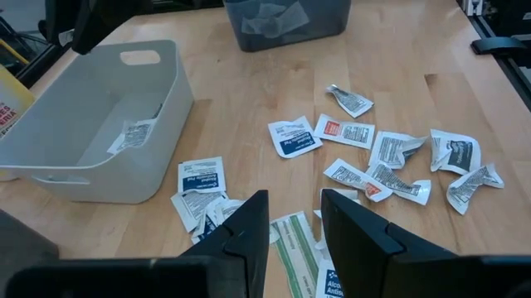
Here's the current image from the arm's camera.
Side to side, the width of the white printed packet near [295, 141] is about five centimetres.
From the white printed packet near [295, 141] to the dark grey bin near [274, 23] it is twenty-one centimetres.
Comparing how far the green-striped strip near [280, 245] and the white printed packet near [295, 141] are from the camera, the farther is the white printed packet.
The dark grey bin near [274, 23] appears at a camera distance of forty centimetres.
